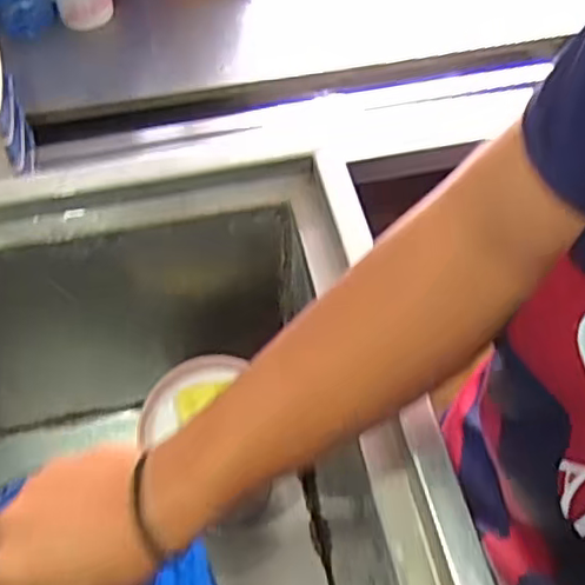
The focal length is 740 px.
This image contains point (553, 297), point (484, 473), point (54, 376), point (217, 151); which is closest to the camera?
point (553, 297)

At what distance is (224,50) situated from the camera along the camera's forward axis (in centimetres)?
114.0

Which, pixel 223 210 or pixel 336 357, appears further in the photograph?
pixel 223 210

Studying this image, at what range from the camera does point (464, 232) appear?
1.249ft

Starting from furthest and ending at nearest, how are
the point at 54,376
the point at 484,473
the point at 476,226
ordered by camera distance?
1. the point at 54,376
2. the point at 484,473
3. the point at 476,226

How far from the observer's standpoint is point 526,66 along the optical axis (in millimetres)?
1021

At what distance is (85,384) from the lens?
894mm

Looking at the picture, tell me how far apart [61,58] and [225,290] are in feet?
1.782

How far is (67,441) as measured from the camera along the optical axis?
3.018 feet

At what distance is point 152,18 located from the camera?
1059 millimetres

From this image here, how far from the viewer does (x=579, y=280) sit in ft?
1.057

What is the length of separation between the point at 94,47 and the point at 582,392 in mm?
948

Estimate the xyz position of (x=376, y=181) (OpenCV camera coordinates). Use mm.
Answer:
(114, -152, 994)

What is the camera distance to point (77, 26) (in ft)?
3.383

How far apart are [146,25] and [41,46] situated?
0.158 metres

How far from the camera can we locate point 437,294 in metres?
0.386

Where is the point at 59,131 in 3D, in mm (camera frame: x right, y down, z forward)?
(-319, -222, 992)

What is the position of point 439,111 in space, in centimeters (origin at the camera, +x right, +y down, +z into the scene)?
(19.8, -24.5, 97.1)

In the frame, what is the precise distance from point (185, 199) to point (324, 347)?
0.281 meters

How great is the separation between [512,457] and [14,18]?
93.2 cm

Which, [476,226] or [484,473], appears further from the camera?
[484,473]

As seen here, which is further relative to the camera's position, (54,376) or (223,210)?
(54,376)

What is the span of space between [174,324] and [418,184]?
424 mm
